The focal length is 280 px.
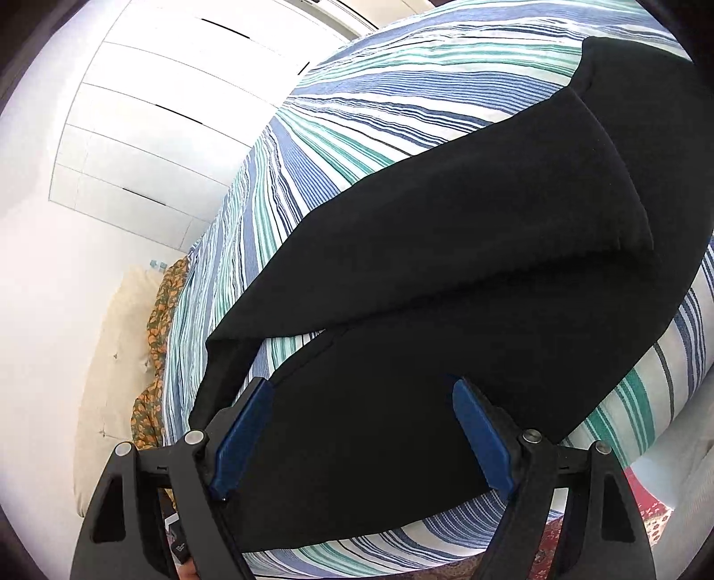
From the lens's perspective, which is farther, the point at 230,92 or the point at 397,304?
the point at 230,92

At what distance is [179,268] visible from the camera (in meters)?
1.54

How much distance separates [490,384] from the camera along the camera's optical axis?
0.12 metres

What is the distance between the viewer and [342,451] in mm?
163

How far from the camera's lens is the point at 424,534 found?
11.6cm

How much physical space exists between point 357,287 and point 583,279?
0.498 feet

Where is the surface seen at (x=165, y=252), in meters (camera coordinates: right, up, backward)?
(-1.814, 0.503, -2.047)

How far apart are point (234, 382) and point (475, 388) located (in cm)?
39.8

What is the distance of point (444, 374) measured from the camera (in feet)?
0.46

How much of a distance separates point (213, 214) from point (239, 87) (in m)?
1.17

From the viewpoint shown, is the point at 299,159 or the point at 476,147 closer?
the point at 476,147

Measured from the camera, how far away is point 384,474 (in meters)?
0.14

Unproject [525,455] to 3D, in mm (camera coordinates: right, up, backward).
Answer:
(50, -45, -64)

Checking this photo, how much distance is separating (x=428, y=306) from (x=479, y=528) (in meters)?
0.13

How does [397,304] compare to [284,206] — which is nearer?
[397,304]

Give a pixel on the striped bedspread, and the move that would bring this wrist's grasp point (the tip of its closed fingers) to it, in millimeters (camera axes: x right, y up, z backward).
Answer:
(338, 130), offset (-36, 319, -244)

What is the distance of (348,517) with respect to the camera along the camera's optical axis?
0.14 meters

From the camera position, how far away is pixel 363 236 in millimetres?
211

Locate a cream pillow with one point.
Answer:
[111,348]
